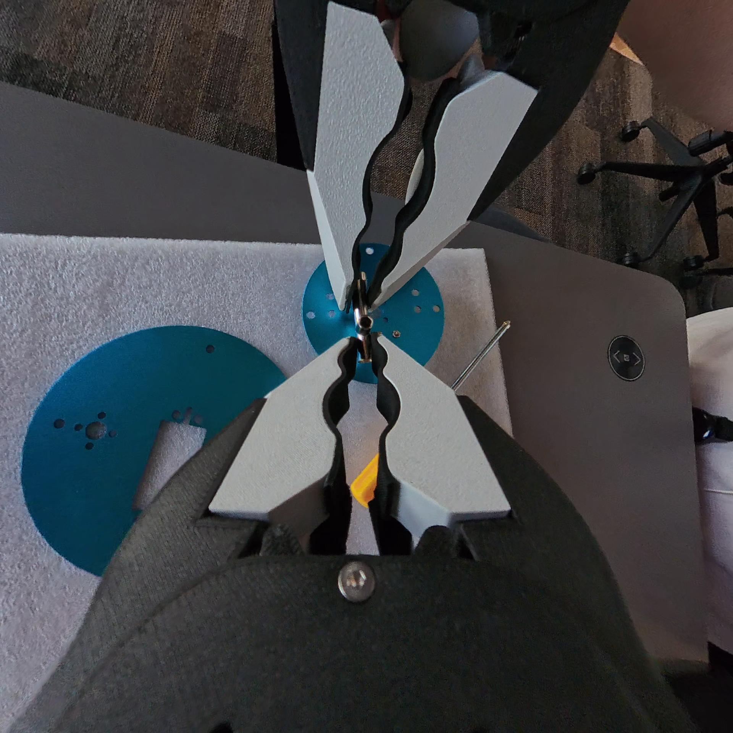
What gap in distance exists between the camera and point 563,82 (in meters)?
0.09

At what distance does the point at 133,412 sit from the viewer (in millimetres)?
147

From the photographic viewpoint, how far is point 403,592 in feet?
0.16

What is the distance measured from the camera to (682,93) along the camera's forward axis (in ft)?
0.65

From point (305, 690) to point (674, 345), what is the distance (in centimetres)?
33.2

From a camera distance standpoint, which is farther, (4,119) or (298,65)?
(4,119)

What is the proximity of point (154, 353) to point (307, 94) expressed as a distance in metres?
0.13

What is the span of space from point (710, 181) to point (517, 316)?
1.66 meters

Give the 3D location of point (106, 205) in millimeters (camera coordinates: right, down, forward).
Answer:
(-137, -85, 162)

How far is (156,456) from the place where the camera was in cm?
14.7

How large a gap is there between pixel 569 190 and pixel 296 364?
153.4cm

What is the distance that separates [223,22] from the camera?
97.7 centimetres

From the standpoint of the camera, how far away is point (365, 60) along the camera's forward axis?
0.290 feet

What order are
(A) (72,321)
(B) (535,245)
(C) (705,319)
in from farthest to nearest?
(C) (705,319), (B) (535,245), (A) (72,321)

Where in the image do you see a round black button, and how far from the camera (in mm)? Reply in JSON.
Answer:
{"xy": [626, 358], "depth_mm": 232}

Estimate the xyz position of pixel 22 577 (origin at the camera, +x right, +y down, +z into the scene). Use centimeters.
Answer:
(-14.5, 8.9, 13.0)

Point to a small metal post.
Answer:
[364, 351]

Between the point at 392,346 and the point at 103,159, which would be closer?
the point at 392,346

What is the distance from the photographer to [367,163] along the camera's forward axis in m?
0.11
